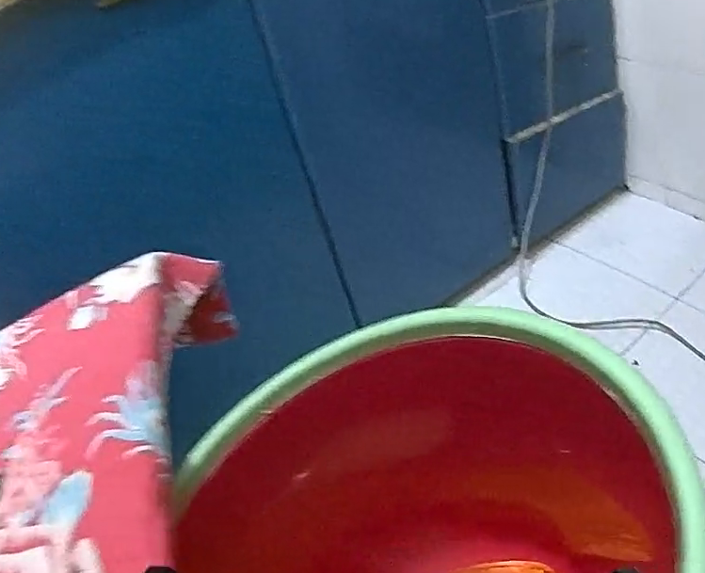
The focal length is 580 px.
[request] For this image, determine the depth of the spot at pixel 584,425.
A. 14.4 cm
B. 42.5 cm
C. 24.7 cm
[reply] C
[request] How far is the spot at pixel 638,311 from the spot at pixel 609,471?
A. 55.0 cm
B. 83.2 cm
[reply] B
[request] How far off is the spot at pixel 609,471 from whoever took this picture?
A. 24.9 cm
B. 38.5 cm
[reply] A
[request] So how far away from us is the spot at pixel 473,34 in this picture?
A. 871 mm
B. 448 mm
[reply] A
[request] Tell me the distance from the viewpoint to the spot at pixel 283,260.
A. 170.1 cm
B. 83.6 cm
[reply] B
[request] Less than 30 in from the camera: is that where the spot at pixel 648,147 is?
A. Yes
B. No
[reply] B
